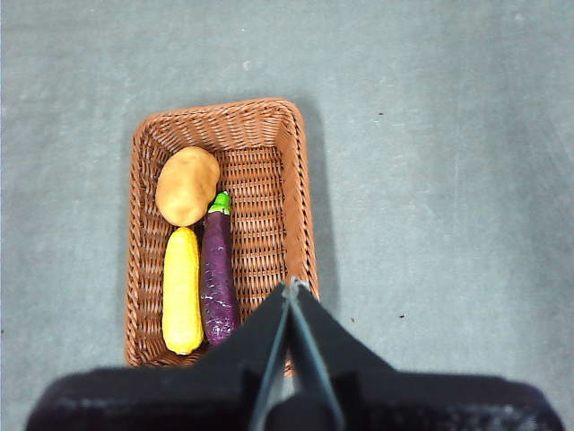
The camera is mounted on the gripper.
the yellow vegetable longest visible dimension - 5.1 inches
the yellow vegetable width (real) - 1.4 inches
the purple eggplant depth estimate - 16.6 inches
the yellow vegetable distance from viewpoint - 16.5 inches
